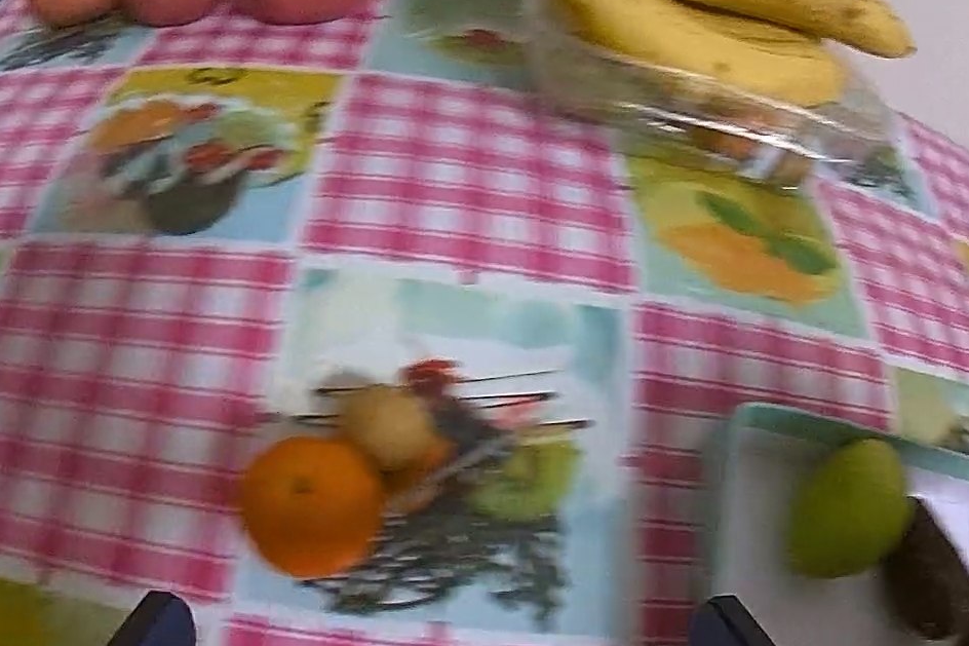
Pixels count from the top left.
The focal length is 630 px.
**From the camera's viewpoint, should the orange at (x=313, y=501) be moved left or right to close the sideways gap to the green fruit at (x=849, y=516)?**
Right

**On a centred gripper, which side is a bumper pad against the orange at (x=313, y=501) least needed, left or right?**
Right

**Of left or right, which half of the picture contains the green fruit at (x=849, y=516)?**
Right

